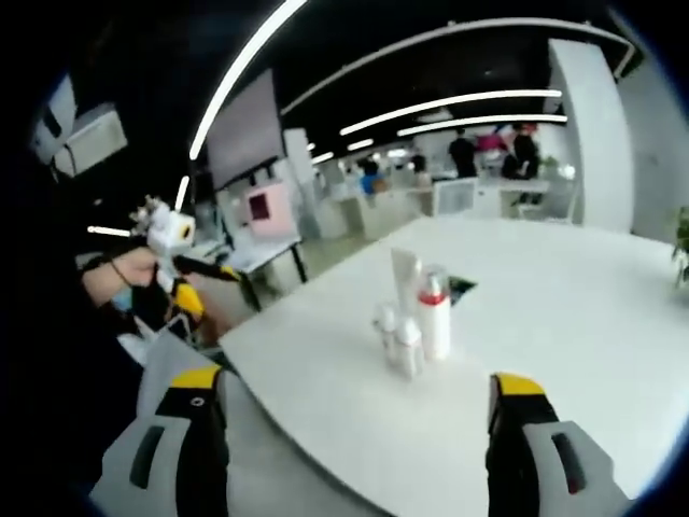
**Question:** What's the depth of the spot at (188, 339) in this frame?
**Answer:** Close to 121.1 centimetres.

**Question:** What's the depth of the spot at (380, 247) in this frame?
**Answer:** Close to 95.0 centimetres.

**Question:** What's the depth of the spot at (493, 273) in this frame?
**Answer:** Close to 54.7 centimetres.

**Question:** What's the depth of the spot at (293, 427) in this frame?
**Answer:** Close to 28.0 centimetres.

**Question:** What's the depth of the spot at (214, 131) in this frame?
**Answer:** Close to 77.8 centimetres.

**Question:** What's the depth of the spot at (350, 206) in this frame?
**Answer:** Close to 363.8 centimetres.

